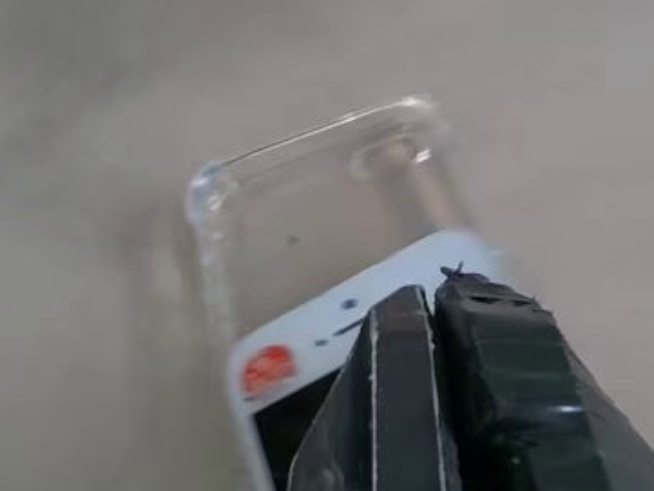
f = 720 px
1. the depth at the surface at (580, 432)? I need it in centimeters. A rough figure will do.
about 6 centimeters
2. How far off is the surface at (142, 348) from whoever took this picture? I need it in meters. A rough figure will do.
about 0.16 meters
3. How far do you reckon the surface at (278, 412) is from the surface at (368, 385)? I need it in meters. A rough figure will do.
about 0.06 meters
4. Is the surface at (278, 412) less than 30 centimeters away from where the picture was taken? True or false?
true
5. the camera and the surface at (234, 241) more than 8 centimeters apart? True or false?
true
